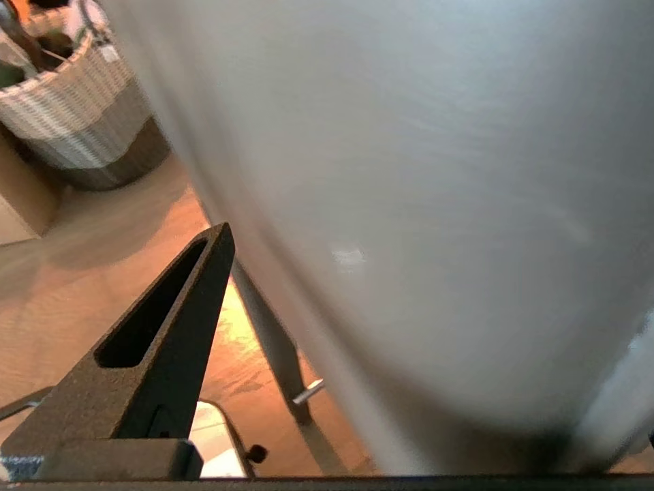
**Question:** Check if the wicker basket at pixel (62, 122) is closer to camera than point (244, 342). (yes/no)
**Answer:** no

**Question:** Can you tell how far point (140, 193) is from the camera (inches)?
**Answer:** 52.9 inches

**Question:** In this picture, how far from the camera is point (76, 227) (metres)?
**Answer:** 1.294 metres

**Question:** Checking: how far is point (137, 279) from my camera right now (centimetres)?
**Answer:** 111.0 centimetres

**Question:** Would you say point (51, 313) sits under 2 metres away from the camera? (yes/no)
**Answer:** yes

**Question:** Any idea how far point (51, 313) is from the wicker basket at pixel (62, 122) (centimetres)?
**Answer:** 46.6 centimetres

